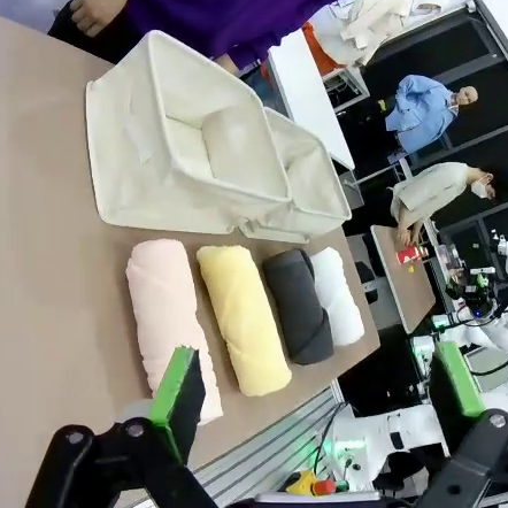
Jaw opening for the yellow towel at [241, 309]?
Probably around 0.077 meters.
Of the pale pink towel at [158, 269] and the grey towel at [287, 271], which is a longer way from the camera?
The grey towel is the more distant one.
I'm curious how long the yellow towel at [241, 309] is.
Roughly 0.213 meters.
Guess how far the yellow towel at [241, 309] is from the lens.
Close to 0.564 meters.
